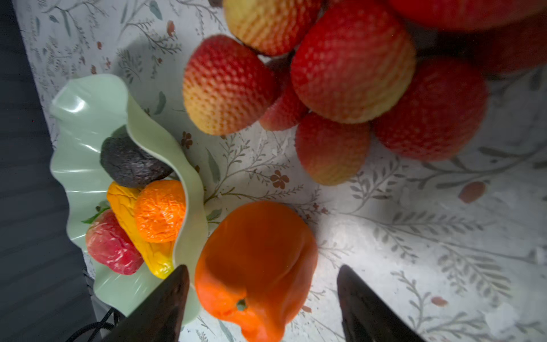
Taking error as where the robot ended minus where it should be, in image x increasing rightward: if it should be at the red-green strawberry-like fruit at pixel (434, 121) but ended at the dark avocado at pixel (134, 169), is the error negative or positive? negative
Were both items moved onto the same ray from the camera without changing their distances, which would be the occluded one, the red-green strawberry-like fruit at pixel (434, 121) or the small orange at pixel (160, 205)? the small orange
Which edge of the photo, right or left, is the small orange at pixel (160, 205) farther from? right
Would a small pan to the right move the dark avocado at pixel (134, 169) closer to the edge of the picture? yes
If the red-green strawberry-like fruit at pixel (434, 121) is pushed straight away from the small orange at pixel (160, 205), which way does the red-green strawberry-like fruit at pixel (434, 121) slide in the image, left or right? right
